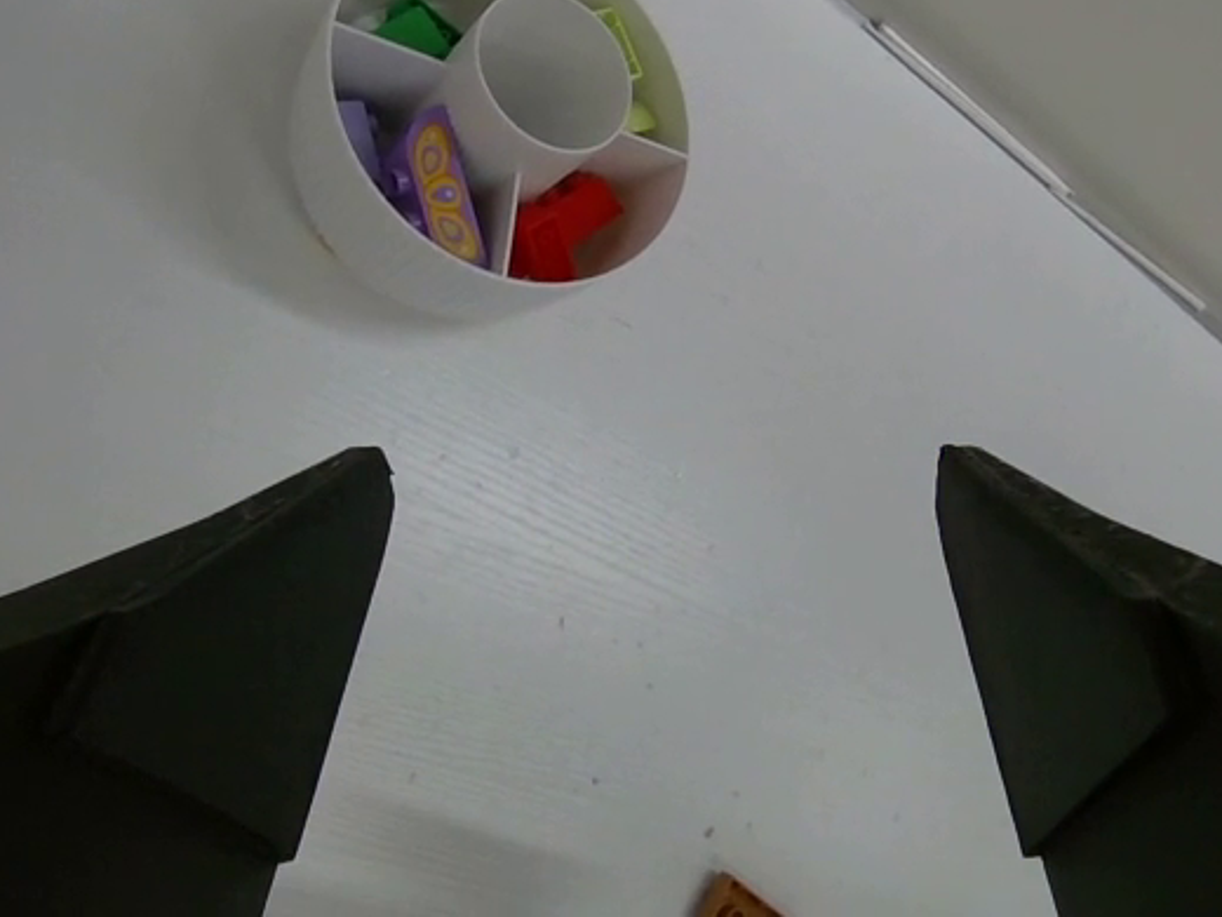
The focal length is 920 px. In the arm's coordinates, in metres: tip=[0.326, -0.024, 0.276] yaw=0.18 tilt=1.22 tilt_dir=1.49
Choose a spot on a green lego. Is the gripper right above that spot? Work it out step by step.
Green lego: at (412, 24)
Going straight down, the gripper lands at: (298, 543)
Gap right in the picture ≈ 0.010 m
Gap up in the picture ≈ 0.196 m
Picture right, in the arm's axes = (cos(yaw), sin(yaw)) = (cos(0.18), sin(0.18)) = (0.984, 0.179)
Picture up, in the arm's axes = (-sin(yaw), cos(yaw)) = (-0.179, 0.984)
Move = gap right * picture right + gap up * picture up = 0.010 * (0.984, 0.179) + 0.196 * (-0.179, 0.984) = (-0.025, 0.195) m
Goal = tip + move = (0.326, -0.024) + (-0.025, 0.195) = (0.301, 0.171) m
Length of the move = sqrt((-0.025)^2 + 0.195^2) = 0.197 m
Lined up (within 0.02 m)? 0.197 >= 0.02, so no
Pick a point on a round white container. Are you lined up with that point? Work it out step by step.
Round white container: at (536, 92)
Going straight down, the gripper lands at: (298, 543)
Gap right in the picture ≈ 0.061 m
Gap up in the picture ≈ 0.180 m
Picture right, in the arm's axes = (cos(yaw), sin(yaw)) = (cos(0.18), sin(0.18)) = (0.984, 0.179)
Picture up, in the arm's axes = (-sin(yaw), cos(yaw)) = (-0.179, 0.984)
Move = gap right * picture right + gap up * picture up = 0.061 * (0.984, 0.179) + 0.180 * (-0.179, 0.984) = (0.028, 0.188) m
Goal = tip + move = (0.326, -0.024) + (0.028, 0.188) = (0.354, 0.164) m
Length of the move = sqrt(0.028^2 + 0.188^2) = 0.190 m
Lined up (within 0.02 m)? 0.190 >= 0.02, so no
